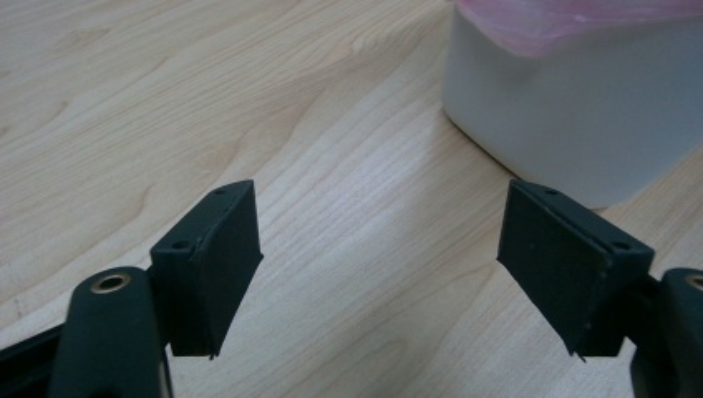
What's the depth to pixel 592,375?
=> 125 millimetres.
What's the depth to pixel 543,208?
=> 88 millimetres.
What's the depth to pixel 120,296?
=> 64 millimetres.
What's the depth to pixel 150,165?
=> 186 millimetres.
